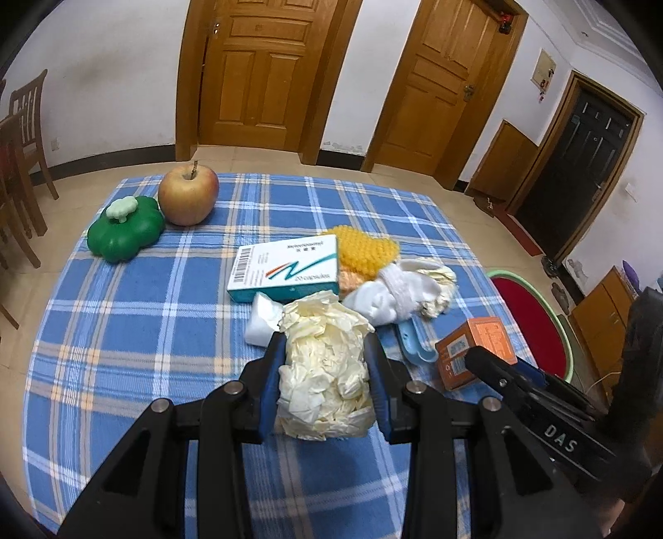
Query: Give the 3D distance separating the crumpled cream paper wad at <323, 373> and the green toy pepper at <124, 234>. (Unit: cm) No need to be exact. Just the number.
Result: 23
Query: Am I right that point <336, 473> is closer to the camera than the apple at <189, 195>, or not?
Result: Yes.
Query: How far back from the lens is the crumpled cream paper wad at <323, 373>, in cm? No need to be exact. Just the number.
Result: 10
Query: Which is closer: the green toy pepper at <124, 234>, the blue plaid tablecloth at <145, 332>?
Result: blue plaid tablecloth
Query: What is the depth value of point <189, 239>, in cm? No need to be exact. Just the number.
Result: 24
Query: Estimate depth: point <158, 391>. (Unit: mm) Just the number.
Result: 134
